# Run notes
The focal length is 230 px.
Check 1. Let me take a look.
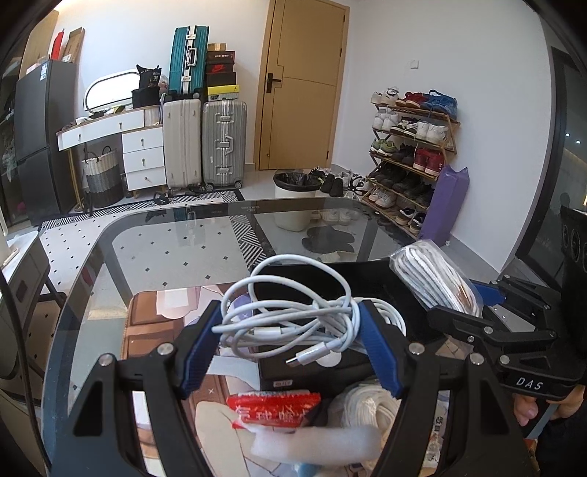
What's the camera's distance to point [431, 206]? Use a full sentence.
From the viewpoint of this photo, point [431, 206] is 1226 mm away.
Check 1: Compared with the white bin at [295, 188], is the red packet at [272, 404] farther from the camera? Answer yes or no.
no
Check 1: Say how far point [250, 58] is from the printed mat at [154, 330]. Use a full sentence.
The distance from point [250, 58] to the printed mat at [154, 330] is 2331 mm.
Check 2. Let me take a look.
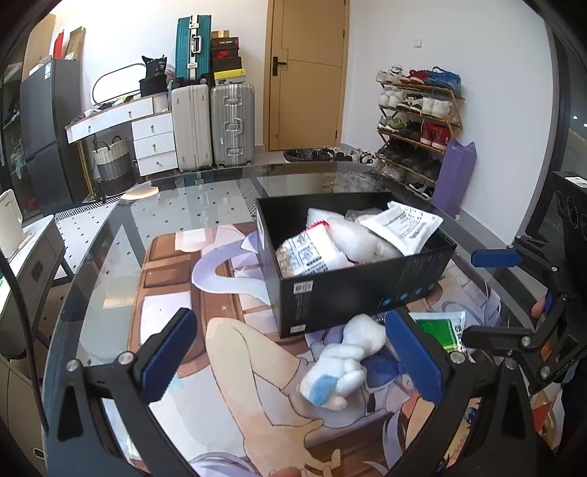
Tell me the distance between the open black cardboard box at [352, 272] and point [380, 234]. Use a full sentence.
Between the open black cardboard box at [352, 272] and point [380, 234], the distance is 66 mm.
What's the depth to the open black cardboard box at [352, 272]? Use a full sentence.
The estimated depth of the open black cardboard box at [352, 272] from the camera is 150 mm.
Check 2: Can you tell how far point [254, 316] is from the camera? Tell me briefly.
The z-distance from the camera to point [254, 316] is 198 mm.
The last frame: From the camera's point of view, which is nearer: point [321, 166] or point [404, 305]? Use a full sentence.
Comparing point [321, 166] and point [404, 305], the smaller distance from the camera belongs to point [404, 305].
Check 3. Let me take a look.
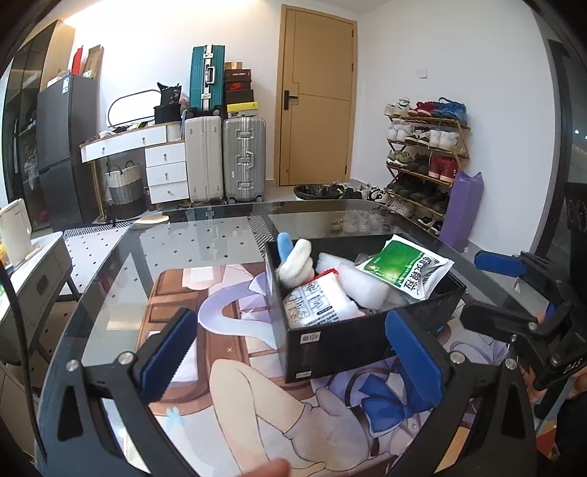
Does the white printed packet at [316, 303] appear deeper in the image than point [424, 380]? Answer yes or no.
yes
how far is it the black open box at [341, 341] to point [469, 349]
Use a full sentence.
The estimated distance from point [469, 349] to the black open box at [341, 341] is 179 mm.
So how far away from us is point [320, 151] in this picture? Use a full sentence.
The distance between the camera and point [320, 151] comes out to 2378 mm.
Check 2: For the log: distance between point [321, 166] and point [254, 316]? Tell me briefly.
The 3D distance between point [321, 166] and point [254, 316] comes to 498 mm.
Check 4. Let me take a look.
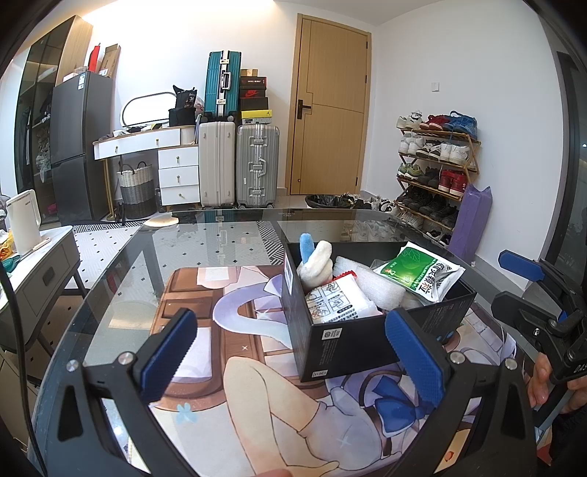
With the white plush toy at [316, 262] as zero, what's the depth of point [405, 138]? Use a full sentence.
From the camera, point [405, 138] is more distant than the white plush toy at [316, 262] by 1302 mm.
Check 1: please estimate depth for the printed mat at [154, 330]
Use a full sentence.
Measured from the camera, the printed mat at [154, 330] is 210 mm away.
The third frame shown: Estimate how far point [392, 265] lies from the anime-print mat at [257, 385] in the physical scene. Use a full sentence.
Going straight from the anime-print mat at [257, 385] to point [392, 265] covers 160 mm.
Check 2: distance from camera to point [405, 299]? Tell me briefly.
The z-distance from the camera to point [405, 299] is 203 mm.
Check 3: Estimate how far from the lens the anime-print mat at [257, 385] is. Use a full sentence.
The camera is separated from the anime-print mat at [257, 385] by 160 mm.
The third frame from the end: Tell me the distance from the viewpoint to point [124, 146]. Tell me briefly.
From the lens, point [124, 146] is about 1373 mm away.
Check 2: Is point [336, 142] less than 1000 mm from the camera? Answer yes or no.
no
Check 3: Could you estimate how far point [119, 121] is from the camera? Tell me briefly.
The range from the camera to point [119, 121] is 1429 mm.
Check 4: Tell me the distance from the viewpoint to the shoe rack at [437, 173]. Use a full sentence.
From the lens, the shoe rack at [437, 173] is about 1382 mm away.
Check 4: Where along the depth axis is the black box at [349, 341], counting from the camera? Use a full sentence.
The distance between the lens and the black box at [349, 341] is 146 mm.
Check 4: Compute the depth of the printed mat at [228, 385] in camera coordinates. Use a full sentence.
Along the camera's viewing axis, the printed mat at [228, 385] is 154 mm out.
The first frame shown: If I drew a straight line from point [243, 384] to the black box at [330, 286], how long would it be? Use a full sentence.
The 3D distance between point [243, 384] and the black box at [330, 286] comes to 136 mm.
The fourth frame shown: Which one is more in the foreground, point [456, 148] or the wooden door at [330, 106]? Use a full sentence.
Comparing point [456, 148] with the wooden door at [330, 106], the nearer to the camera is point [456, 148].
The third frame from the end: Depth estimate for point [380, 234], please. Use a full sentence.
The distance between the camera and point [380, 234] comes out to 195 mm.
